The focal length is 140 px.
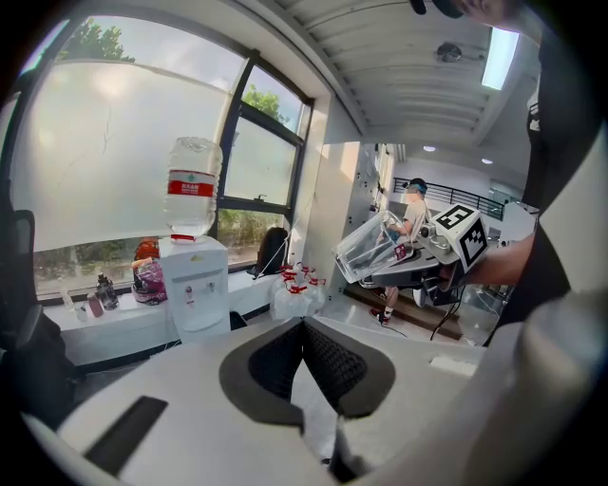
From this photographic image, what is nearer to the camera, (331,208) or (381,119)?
(331,208)

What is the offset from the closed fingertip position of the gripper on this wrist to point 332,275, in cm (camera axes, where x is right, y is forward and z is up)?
(29.2, 134.7, -27.7)

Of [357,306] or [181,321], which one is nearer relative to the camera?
[181,321]

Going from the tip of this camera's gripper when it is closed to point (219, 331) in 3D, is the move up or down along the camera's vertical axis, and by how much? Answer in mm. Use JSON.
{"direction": "down", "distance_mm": 465}

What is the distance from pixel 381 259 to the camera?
0.188 m

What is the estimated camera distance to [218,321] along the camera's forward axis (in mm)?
685

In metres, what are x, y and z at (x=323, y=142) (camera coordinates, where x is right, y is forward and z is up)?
(0.227, 1.404, 1.138)

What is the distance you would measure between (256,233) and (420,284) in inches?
61.99

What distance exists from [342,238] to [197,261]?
3.957 feet

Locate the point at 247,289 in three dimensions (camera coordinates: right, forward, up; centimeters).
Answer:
(-48.1, 116.5, -38.9)

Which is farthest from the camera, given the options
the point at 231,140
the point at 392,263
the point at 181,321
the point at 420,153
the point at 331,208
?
the point at 420,153

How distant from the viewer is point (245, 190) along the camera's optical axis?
1.236 m

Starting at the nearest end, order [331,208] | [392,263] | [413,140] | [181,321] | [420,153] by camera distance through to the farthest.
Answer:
[392,263] < [181,321] < [331,208] < [413,140] < [420,153]

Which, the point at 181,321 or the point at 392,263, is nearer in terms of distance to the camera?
the point at 392,263

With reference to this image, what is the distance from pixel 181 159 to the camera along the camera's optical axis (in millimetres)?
427

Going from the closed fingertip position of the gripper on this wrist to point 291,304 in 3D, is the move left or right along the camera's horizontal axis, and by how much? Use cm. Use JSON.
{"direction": "left", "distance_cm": 10.1}

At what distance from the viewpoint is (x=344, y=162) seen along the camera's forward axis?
129.5cm

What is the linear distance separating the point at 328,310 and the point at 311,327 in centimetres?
169.5

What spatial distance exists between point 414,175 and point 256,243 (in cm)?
761.8

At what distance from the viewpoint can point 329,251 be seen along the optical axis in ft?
4.806

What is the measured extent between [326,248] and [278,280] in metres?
0.583

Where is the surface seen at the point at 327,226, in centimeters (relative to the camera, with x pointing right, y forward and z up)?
(24.9, 146.3, 18.4)

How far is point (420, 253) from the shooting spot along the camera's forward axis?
0.628 feet

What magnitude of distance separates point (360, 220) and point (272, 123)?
1.450m

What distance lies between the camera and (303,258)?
66.18 inches

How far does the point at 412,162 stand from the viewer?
17.439 feet

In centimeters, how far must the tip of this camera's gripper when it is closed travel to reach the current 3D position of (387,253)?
13.7
